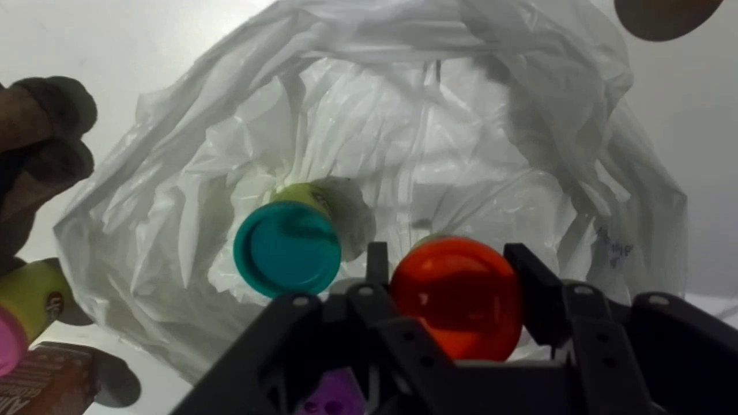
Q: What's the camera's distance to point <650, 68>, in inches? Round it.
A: 9 inches.
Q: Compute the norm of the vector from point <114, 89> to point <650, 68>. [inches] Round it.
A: 11 inches.
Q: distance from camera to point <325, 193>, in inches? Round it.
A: 9 inches.
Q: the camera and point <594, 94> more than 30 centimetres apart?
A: No.
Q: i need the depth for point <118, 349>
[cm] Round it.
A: 30 centimetres.
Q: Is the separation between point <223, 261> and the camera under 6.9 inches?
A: No.
